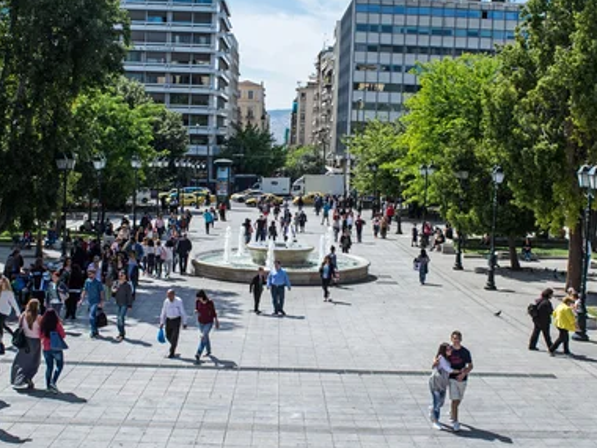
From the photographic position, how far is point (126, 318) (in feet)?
68.9

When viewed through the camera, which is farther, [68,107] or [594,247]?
[594,247]

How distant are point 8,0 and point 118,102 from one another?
80.6ft

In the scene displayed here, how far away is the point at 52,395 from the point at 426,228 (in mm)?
26271

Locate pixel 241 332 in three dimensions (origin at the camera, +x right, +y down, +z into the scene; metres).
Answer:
(-1.32, 2.50, 19.49)

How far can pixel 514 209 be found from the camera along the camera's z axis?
3294 centimetres

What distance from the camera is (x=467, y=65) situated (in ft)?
151

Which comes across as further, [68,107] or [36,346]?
[68,107]

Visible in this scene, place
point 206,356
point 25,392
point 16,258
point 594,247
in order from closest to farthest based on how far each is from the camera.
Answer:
point 25,392
point 206,356
point 16,258
point 594,247

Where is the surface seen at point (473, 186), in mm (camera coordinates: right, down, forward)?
(6978, -1501, 33638)

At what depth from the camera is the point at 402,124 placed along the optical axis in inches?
2445

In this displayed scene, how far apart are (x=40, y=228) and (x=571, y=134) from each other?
17.3 meters

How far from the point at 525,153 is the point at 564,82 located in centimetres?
248

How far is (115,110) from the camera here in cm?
4651

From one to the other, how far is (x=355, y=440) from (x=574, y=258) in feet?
57.6

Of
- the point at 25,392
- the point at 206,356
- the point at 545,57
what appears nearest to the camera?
the point at 25,392

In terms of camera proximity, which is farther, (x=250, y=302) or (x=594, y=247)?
(x=594, y=247)

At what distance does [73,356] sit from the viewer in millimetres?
16536

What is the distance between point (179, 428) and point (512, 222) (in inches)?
918

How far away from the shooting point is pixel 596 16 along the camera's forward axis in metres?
25.4

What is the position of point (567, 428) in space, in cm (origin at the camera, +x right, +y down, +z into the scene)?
(410, 310, 1281)

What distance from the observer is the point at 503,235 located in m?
33.3

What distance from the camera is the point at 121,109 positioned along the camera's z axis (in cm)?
4697
